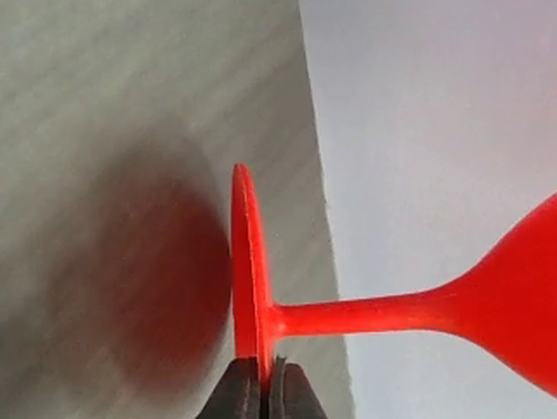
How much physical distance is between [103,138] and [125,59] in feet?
0.058

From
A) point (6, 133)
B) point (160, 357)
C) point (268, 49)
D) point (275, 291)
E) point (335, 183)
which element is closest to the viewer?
point (6, 133)

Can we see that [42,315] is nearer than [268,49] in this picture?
Yes

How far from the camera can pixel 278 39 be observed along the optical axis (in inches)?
8.17

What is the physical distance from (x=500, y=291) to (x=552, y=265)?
12 millimetres

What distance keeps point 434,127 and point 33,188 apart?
0.191 m

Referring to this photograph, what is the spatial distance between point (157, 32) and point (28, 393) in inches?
3.27

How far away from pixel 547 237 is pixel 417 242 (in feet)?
0.567

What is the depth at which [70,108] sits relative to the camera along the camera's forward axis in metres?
0.136

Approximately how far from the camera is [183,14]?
0.544ft

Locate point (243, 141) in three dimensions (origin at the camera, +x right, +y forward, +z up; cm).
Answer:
(-1.0, 19.6, 1.9)

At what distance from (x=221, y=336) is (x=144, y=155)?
0.209 feet

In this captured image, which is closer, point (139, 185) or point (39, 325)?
point (39, 325)

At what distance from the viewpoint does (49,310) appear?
135 mm

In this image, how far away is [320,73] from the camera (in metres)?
0.288

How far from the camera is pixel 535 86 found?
0.257 metres

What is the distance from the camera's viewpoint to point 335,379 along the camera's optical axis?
28.2 cm

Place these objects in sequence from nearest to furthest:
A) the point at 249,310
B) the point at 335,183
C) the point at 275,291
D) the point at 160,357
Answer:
the point at 249,310 < the point at 160,357 < the point at 275,291 < the point at 335,183

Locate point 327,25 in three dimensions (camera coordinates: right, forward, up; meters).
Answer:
(0.019, 0.277, 0.071)

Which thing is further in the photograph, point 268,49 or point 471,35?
point 471,35

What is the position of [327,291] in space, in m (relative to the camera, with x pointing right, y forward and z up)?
(0.019, 0.263, -0.032)

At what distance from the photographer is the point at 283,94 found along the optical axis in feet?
0.700

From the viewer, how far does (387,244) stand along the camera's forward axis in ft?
1.060
